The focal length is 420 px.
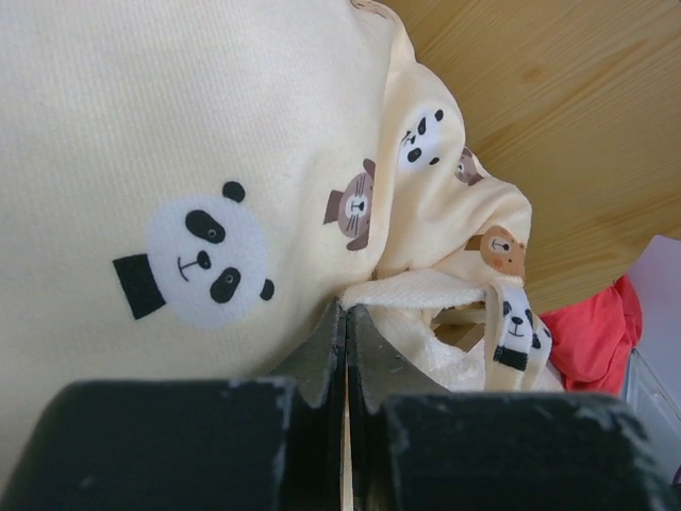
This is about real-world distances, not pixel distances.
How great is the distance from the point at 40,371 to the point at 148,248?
0.03 m

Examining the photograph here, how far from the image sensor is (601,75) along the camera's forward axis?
0.756 ft

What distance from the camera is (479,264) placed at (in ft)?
0.54

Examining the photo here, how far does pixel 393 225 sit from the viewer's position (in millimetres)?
166

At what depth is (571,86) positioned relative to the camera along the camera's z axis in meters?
0.24

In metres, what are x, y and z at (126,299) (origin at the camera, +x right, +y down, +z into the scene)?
(-0.043, 0.008, 0.081)

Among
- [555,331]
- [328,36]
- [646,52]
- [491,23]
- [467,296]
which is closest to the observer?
[328,36]

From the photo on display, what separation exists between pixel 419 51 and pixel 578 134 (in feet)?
0.41

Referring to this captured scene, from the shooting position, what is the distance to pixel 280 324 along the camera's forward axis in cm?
10.8

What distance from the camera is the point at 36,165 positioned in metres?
0.07

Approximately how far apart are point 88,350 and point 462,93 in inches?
11.18

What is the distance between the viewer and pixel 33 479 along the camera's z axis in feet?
0.10

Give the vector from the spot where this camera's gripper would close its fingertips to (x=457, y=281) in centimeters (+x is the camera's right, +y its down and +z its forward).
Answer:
(4.1, -0.9, 0.9)

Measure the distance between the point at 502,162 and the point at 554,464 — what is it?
0.28 meters

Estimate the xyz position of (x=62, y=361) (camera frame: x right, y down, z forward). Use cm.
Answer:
(-5.2, 1.9, 7.5)

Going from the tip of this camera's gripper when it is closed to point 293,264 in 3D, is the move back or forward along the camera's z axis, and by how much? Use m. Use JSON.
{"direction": "back", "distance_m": 0.037}

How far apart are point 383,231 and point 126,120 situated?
9.6cm

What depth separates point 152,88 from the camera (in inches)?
3.44

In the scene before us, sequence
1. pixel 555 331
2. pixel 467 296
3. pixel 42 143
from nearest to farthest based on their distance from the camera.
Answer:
pixel 42 143 < pixel 467 296 < pixel 555 331

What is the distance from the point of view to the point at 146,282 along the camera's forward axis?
0.08m

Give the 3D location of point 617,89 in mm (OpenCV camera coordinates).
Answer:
(150, -92, 227)

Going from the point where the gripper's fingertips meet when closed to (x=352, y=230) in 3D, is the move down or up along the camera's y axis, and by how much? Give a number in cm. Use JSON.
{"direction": "up", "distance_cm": 2.8}

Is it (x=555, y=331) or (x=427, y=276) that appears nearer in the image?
(x=427, y=276)

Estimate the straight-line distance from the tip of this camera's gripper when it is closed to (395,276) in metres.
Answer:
0.02

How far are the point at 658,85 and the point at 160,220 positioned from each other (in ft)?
0.82

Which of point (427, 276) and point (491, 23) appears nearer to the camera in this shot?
point (427, 276)

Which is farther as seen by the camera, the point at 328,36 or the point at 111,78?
the point at 328,36
